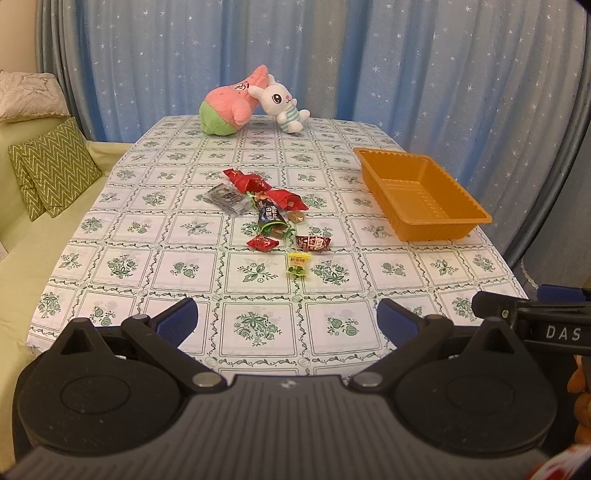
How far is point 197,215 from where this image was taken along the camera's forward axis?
0.448 m

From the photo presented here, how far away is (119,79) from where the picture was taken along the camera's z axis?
993 mm

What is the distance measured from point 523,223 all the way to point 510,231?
8.8 centimetres

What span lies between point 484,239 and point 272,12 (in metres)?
0.977

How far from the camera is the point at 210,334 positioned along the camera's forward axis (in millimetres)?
289

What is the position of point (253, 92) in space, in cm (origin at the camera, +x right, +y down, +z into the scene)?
(-9.3, -38.2, 67.4)

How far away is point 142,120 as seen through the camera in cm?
111.8

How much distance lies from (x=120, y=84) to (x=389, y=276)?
1.387 m

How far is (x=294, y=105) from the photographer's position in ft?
2.455

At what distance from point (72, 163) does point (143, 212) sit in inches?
36.86

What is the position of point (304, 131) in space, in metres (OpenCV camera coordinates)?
(0.051, -0.310, 0.797)

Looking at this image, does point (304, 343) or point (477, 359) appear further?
point (304, 343)

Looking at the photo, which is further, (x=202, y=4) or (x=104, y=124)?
(x=104, y=124)

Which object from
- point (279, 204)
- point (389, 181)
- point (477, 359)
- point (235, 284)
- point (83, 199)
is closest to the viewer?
point (477, 359)

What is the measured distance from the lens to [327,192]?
53.6 cm

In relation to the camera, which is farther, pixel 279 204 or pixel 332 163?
pixel 332 163

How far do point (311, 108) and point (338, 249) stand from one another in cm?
70.9

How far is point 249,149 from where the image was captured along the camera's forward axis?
0.655 metres

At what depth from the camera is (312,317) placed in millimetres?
319

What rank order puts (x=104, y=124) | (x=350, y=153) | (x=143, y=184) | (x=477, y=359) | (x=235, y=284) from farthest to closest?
(x=104, y=124), (x=350, y=153), (x=143, y=184), (x=235, y=284), (x=477, y=359)

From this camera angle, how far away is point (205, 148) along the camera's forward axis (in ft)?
2.123

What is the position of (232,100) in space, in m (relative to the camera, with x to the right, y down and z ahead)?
(-0.145, -0.345, 0.651)

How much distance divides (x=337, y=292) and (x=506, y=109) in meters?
1.167
